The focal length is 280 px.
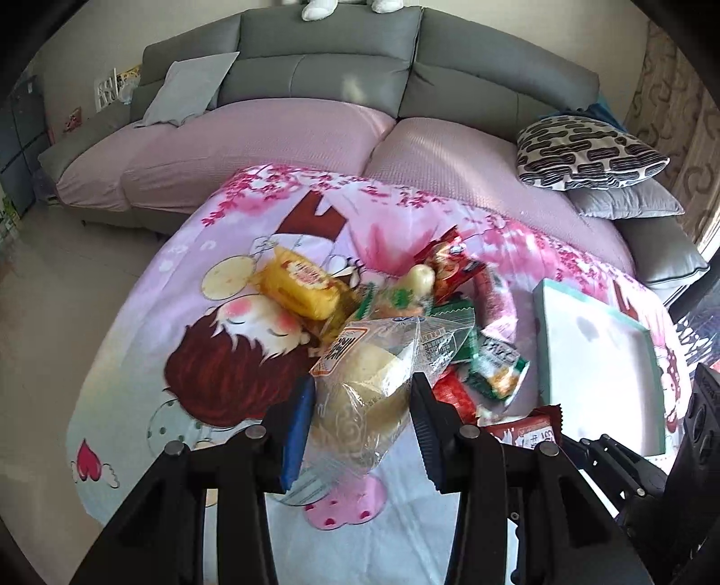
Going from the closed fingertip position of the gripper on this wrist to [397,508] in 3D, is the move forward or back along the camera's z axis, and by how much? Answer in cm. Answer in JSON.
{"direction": "forward", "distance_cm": 5.7}

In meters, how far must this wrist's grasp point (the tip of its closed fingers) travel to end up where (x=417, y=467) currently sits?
0.139

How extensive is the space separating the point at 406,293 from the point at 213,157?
1.893ft

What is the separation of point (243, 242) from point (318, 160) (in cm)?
30.4

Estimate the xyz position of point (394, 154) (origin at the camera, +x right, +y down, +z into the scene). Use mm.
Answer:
(80, -343, 540)

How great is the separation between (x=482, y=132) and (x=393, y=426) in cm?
98.7

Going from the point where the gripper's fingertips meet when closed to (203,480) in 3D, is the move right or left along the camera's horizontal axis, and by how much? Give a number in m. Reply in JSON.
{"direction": "left", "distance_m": 0.045}

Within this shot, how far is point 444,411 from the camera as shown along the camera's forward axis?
0.287ft

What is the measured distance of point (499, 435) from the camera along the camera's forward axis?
5.15 inches

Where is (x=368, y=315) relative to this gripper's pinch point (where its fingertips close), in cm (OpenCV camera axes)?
(0.9, -3.0, 13.0)

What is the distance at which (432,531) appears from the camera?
0.175 metres

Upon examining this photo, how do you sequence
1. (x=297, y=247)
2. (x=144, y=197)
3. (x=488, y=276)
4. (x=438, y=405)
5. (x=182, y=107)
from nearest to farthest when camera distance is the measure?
1. (x=438, y=405)
2. (x=488, y=276)
3. (x=297, y=247)
4. (x=144, y=197)
5. (x=182, y=107)

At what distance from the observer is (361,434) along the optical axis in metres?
0.102

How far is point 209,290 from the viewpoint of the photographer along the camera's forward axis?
0.906ft

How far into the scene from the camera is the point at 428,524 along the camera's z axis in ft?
0.586

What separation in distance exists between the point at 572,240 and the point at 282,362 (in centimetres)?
58.3

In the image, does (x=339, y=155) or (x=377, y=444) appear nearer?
(x=377, y=444)

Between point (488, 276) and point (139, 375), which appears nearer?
point (139, 375)

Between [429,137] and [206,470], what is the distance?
2.550 feet

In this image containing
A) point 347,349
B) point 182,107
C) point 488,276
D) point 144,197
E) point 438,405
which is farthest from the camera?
point 182,107

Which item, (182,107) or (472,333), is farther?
(182,107)

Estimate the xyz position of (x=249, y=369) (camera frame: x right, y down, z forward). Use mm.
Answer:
(-103, 56, 241)

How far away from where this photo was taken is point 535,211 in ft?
1.520

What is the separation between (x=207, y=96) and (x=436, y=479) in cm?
131.0

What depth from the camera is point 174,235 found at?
31.4cm

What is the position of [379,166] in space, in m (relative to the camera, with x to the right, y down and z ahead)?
(0.042, -0.300, 0.525)

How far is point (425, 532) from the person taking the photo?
0.572 ft
